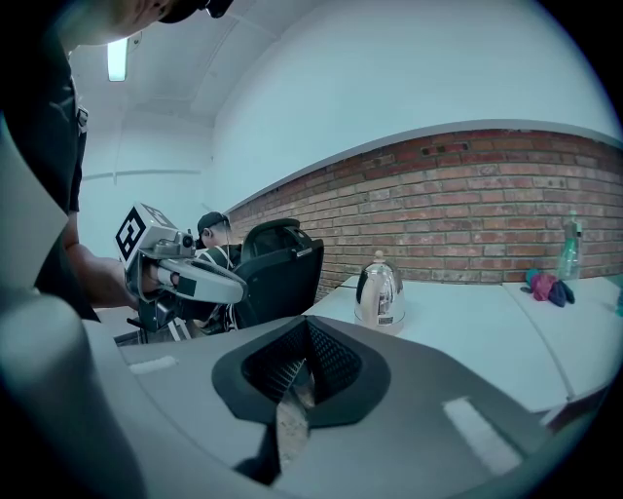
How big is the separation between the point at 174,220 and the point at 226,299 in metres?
2.347

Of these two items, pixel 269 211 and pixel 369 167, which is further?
pixel 269 211

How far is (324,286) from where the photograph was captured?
106.1 cm

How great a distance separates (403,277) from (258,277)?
71.3cm

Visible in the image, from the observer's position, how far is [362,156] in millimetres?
737

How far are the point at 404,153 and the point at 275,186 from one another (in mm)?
927

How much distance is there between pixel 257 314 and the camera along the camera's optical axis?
0.434m

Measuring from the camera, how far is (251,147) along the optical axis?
3.961ft

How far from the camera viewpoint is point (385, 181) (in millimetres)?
688

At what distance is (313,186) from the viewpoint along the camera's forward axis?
992 millimetres

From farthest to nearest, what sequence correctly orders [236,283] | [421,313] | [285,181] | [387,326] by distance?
[285,181] → [421,313] → [387,326] → [236,283]

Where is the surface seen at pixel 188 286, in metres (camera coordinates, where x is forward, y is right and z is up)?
(0.132, -0.134, -0.046)

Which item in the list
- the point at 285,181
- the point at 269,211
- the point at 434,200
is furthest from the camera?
the point at 269,211

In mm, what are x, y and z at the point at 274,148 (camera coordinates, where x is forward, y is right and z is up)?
(1005, -275, 735)

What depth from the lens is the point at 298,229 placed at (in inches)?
22.27

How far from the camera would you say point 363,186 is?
77.0 cm

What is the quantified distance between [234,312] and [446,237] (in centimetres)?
100.6

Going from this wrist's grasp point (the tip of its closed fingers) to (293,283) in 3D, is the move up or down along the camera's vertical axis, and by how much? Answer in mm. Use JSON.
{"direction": "down", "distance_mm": 106}

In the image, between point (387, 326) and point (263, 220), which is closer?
point (387, 326)

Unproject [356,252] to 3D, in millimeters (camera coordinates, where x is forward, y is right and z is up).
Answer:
(860, 282, -53)

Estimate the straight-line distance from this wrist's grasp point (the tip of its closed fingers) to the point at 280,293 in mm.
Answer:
456

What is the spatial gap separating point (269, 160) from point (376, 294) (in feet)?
3.843

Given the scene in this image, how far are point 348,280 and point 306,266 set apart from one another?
0.317m

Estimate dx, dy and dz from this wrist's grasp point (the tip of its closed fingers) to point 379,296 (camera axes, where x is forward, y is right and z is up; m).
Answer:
(0.251, 0.191, -0.086)

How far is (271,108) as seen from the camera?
3.179 ft

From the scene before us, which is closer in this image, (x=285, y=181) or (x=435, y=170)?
(x=435, y=170)

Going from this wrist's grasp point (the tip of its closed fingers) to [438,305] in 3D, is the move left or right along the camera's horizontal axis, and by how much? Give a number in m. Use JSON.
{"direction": "right", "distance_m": 0.489}
